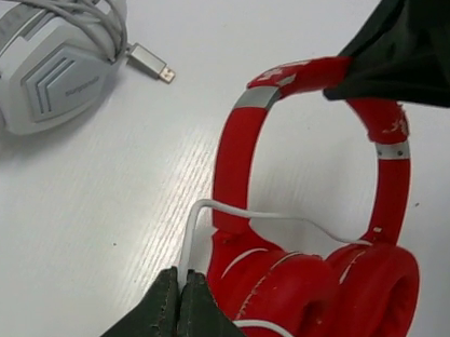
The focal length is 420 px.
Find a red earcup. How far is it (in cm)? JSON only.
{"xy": [280, 287], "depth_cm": 20.7}
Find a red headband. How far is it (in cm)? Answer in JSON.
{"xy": [383, 116], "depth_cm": 28.1}
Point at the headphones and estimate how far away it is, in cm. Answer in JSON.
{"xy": [44, 62], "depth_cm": 30.8}
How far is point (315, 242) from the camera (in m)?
0.390
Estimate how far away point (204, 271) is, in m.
0.369
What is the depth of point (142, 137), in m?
0.392
